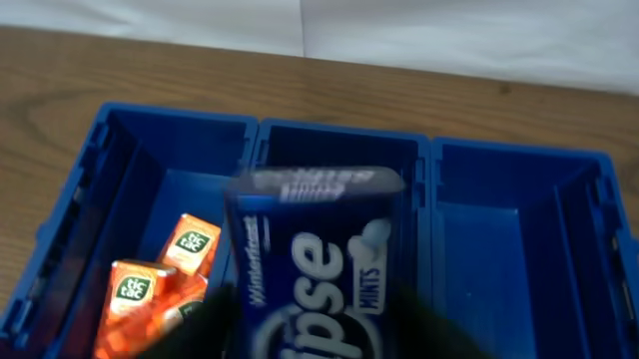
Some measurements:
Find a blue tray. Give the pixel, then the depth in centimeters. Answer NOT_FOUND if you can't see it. (181, 116), 20 cm
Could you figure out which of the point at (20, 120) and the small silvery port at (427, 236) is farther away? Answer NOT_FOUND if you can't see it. NOT_FOUND
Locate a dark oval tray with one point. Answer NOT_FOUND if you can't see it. NOT_FOUND
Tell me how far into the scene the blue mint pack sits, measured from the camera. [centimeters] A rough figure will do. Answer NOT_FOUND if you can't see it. 8
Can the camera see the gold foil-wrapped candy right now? No
